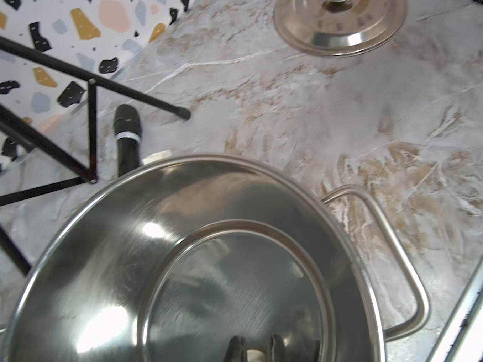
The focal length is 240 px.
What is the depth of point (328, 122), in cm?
40.8
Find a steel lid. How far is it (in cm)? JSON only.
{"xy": [327, 22], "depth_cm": 47.4}
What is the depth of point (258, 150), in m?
0.40
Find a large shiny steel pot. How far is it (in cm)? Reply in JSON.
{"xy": [125, 350], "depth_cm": 28.2}
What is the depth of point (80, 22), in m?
0.46
